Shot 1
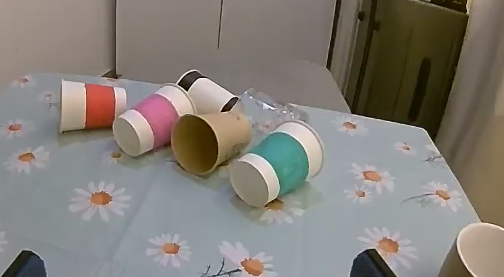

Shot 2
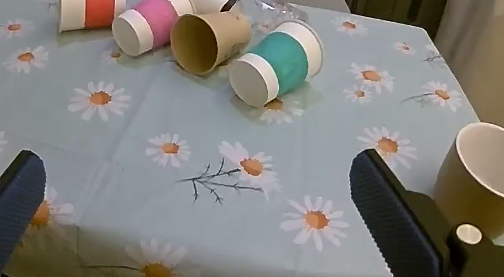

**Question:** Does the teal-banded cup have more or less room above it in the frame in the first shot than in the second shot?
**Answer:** more

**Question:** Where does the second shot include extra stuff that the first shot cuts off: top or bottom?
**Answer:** bottom

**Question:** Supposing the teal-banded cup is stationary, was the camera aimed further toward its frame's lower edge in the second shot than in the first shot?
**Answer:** yes

